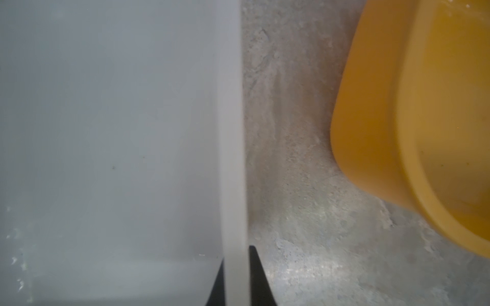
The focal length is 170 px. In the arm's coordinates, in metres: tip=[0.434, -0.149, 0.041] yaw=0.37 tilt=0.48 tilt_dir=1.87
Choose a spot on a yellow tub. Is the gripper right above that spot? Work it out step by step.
Yellow tub: at (383, 154)
Going straight down, the gripper lands at: (238, 235)
Offset right in the image ≈ 0.057 m
Offset up in the image ≈ 0.052 m
Image right, in the arm's axes = (cos(yaw), sin(yaw)) = (cos(0.37), sin(0.37)) = (0.932, 0.362)
Image up, in the arm's axes = (-sin(yaw), cos(yaw)) = (-0.362, 0.932)
Move = offset right × image right + offset up × image up = 0.057 × (0.932, 0.362) + 0.052 × (-0.362, 0.932) = (0.034, 0.069) m
New position = tip + move = (0.434, -0.149) + (0.034, 0.069) = (0.468, -0.080) m
Length of the move = √(0.034² + 0.069²) = 0.077 m
Lined up (within 0.02 m)? 0.077 ≥ 0.02, so no
